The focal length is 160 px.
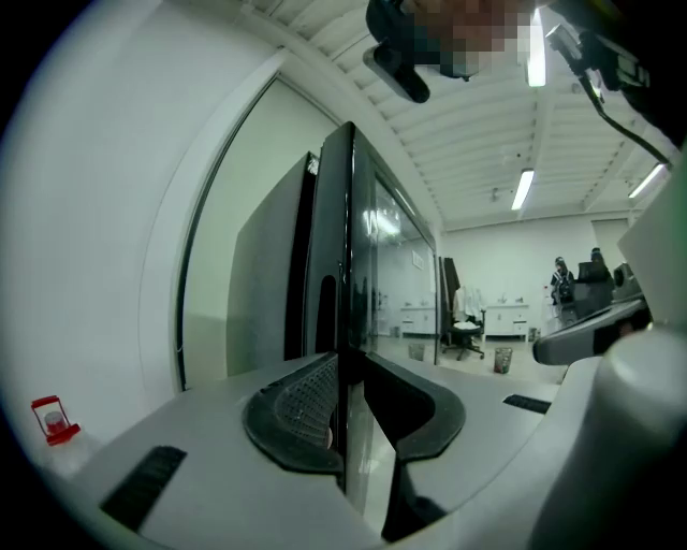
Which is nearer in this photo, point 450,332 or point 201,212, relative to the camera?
point 201,212

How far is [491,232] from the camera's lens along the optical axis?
3.19 m

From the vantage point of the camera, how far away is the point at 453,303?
291.1 centimetres

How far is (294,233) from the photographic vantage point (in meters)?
0.14

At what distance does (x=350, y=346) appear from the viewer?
0.10 meters

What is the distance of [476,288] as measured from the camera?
2606 mm

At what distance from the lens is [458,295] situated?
2.74 m

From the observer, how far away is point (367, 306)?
0.12 meters

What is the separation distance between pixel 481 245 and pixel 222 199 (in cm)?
476.2

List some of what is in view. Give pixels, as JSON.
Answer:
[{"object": "black glass fridge door", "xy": [346, 214]}]

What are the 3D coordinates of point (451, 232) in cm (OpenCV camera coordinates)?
(276.8, -110.1, 374.1)

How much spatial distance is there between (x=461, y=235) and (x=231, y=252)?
4.65 metres

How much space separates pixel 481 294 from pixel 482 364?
1.36m

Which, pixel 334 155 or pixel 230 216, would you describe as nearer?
pixel 334 155

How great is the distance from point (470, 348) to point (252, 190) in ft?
11.38

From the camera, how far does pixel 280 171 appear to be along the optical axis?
0.89 meters

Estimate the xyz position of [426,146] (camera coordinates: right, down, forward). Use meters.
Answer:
(1.156, -1.829, 1.816)

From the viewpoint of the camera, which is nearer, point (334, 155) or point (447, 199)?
point (334, 155)
